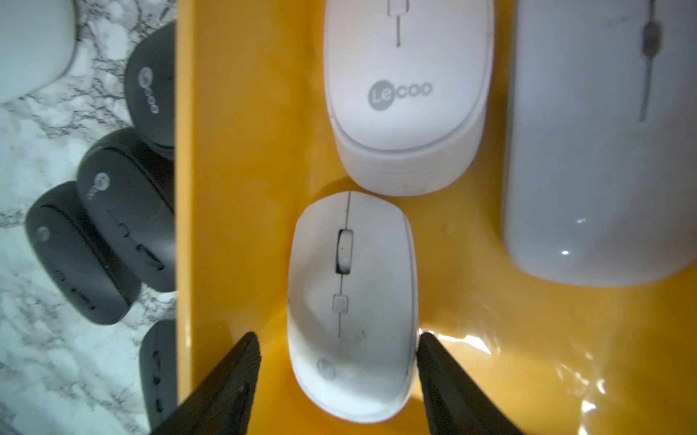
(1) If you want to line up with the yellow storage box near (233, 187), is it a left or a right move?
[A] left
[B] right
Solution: A
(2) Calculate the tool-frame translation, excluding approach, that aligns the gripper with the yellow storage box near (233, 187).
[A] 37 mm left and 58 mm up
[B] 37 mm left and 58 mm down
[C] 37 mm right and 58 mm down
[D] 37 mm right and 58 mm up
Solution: A
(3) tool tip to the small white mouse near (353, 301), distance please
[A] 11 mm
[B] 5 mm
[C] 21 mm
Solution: C
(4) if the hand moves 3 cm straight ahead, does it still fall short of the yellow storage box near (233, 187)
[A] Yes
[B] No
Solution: B
